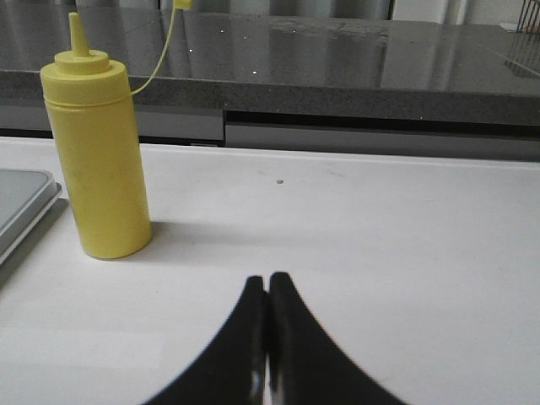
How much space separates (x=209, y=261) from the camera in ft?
1.23

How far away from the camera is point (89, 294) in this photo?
335 millimetres

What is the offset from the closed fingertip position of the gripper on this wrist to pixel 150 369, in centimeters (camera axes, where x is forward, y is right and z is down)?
(16.3, -8.1, 8.6)

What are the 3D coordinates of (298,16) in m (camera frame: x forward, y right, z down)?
(1.051, 0.078, -0.444)

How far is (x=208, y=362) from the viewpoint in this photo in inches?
2.88

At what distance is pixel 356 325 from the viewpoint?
1.042ft

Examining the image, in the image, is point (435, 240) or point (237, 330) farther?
point (435, 240)

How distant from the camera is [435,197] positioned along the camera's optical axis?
48.5 centimetres

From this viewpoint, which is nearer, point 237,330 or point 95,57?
point 237,330

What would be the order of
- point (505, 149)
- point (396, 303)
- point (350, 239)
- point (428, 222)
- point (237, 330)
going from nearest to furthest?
1. point (237, 330)
2. point (396, 303)
3. point (350, 239)
4. point (428, 222)
5. point (505, 149)

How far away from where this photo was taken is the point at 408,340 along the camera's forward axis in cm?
30.7

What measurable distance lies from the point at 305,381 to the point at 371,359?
249 mm

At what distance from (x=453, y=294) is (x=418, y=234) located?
84 mm

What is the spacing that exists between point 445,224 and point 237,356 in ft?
1.34

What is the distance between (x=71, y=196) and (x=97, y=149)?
5.7 centimetres

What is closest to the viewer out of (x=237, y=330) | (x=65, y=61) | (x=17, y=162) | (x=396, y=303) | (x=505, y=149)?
(x=237, y=330)

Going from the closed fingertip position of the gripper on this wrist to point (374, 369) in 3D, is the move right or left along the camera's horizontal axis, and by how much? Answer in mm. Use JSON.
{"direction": "right", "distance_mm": 70}

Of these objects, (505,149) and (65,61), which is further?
(505,149)

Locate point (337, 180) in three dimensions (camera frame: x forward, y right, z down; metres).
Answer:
(0.515, 0.088, -0.016)

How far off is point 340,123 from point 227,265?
301 mm

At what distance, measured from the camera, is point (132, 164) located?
33.9 cm

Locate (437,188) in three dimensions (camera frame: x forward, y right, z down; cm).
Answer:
(50.3, 20.5, -0.5)

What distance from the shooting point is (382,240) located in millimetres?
412

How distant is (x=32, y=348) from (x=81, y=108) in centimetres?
17.1

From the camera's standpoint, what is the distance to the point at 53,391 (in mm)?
265

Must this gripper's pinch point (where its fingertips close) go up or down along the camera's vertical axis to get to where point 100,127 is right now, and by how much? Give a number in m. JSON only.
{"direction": "up", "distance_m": 0.080}

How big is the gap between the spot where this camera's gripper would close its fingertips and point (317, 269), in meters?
0.26
